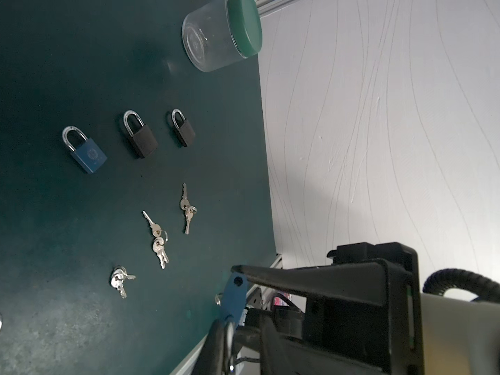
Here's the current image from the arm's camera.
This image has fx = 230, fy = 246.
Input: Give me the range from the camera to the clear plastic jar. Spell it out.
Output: three hundred fifty millimetres
